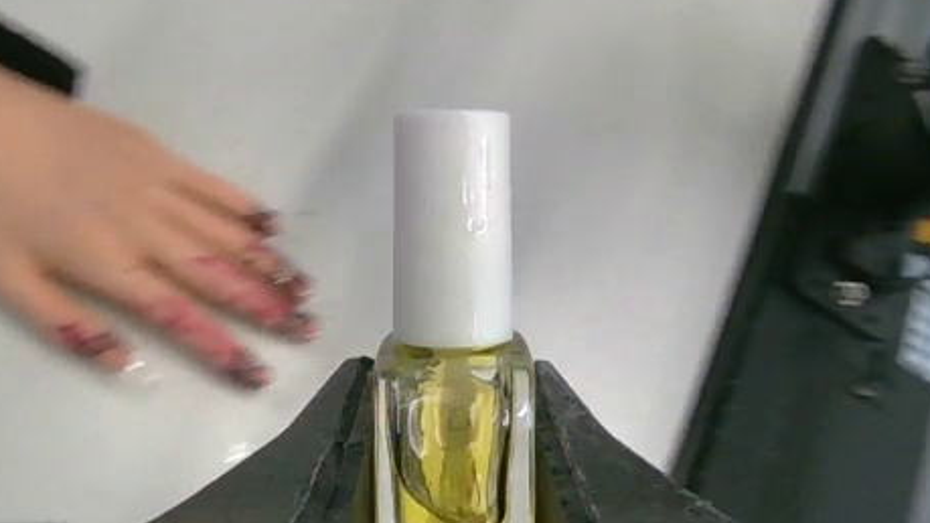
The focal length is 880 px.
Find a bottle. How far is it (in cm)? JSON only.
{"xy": [452, 374], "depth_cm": 11.6}
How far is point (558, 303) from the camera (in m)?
0.440
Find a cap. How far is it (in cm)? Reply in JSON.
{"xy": [452, 142], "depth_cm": 11.1}
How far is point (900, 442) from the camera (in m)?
0.489
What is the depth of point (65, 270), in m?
0.340
